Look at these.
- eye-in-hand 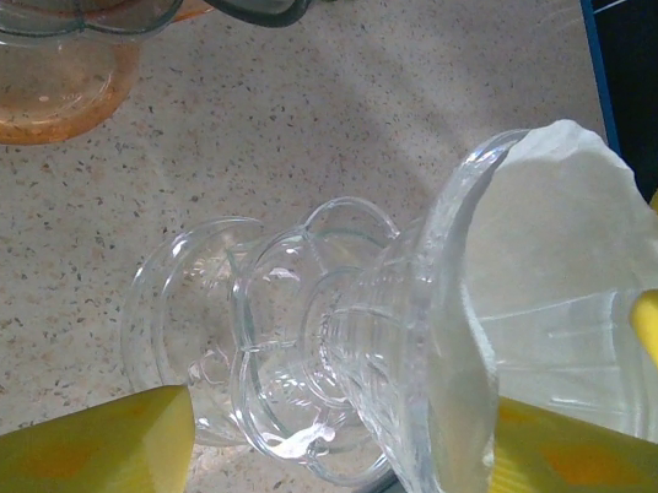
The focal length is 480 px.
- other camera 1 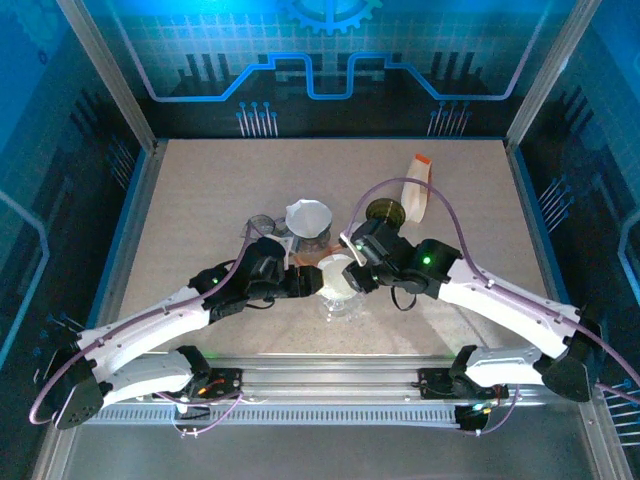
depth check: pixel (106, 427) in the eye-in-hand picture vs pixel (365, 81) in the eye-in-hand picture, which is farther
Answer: Pixel (365, 81) in the eye-in-hand picture
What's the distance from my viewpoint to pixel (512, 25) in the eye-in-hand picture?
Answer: ~18.3 inches
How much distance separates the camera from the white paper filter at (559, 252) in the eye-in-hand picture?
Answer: ~5.4 inches
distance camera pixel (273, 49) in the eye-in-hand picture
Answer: ~11.0 inches
